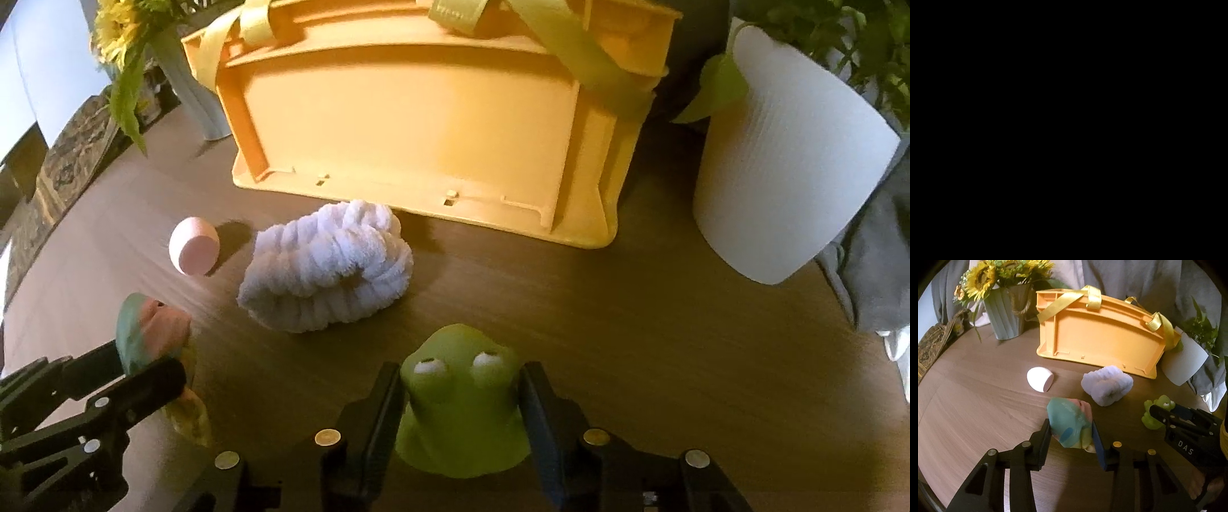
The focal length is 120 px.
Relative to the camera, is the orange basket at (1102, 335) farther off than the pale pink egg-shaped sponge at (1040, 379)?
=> yes
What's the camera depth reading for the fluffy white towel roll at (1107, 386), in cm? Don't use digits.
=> sixteen centimetres
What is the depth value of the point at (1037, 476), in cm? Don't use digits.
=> eleven centimetres
